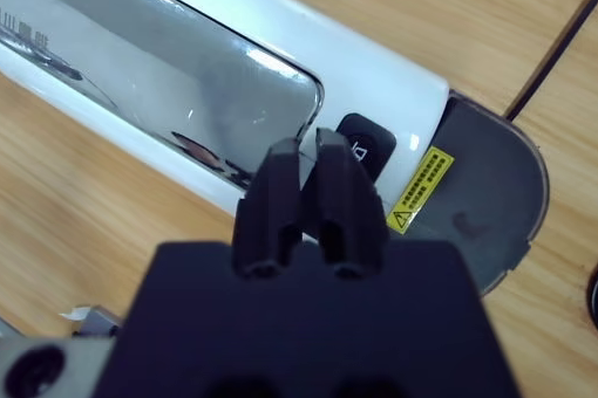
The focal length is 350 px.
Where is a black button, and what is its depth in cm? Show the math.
Position in the image: (366, 144)
Edges: (350, 113), (385, 162)
Apparent span = √((385 - 350)² + (162 - 113)²) = 60 px
Actual span ≈ 2.0 cm
Distance = focal length · actual span / apparent span = 350 · 2.0 / 60 = 11.7 cm
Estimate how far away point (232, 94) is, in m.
0.13
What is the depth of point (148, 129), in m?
0.14
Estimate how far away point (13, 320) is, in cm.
43.8
